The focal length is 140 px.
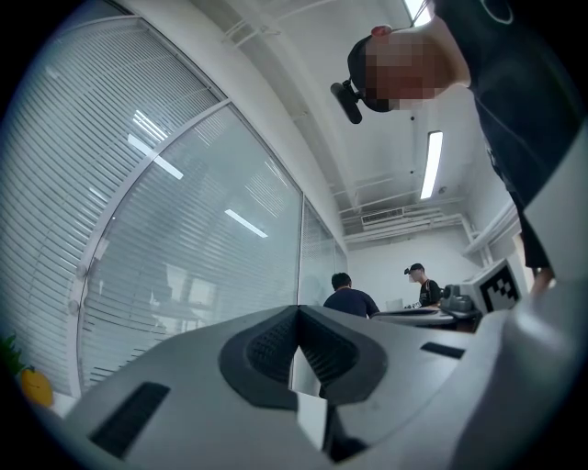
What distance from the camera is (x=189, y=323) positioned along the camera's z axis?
1.243ft

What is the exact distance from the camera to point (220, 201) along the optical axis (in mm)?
619

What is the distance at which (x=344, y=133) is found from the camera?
1801 mm

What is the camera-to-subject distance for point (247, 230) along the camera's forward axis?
0.738 metres

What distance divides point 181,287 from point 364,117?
2.620 metres

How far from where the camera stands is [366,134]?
1.748m

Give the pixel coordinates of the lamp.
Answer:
[432, 165]

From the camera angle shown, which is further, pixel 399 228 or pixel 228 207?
pixel 399 228

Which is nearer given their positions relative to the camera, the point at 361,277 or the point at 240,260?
the point at 240,260

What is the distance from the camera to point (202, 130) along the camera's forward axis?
1.807 feet

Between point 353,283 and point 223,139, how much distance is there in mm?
3288

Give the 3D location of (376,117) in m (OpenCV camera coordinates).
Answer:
(1.176, -1.716, 1.482)

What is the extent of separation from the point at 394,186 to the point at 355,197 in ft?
2.980

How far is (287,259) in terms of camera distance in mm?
1003

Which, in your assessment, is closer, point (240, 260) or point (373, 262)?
point (240, 260)

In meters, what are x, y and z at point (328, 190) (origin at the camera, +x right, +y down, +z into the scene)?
(0.673, -0.900, 2.708)

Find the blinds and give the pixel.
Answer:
(138, 229)

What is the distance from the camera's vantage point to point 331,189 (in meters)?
2.885

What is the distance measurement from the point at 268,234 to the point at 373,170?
2.462 m
